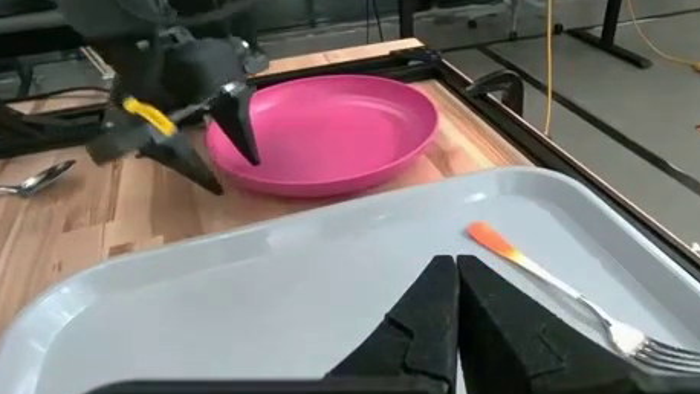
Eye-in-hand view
From where this photo was taken, how far away is pixel [555, 271]? -> roughly 368 mm
From the viewpoint of this shot, is pixel [66, 125] under 1000 mm away? (Y/N) -> Y
Determine whether pixel [465, 180] is located at a distance greater than 1000 mm from the camera. (Y/N) -> N
Find the depth of pixel [480, 43]. -> roughly 3170 mm
Is pixel [604, 132] or pixel [199, 223] the nearer one? -> pixel [199, 223]
If I'm looking through this camera, how far away is pixel [202, 124]? -> roughly 615 mm
